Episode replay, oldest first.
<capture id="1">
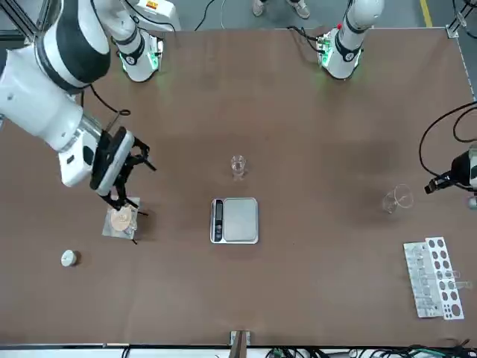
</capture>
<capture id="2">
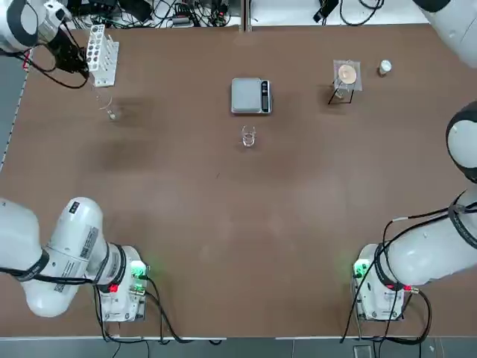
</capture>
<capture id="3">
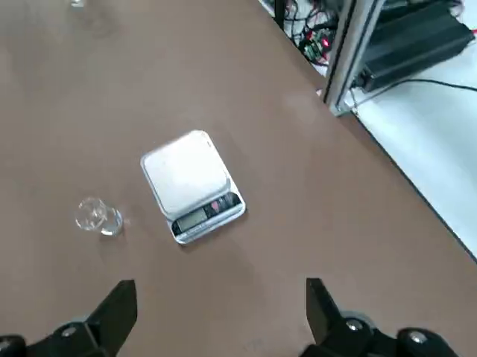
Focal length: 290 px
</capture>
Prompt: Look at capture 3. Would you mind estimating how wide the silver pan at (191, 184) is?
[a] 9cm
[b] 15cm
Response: [b] 15cm

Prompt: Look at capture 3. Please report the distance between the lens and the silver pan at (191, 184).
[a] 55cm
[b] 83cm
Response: [a] 55cm

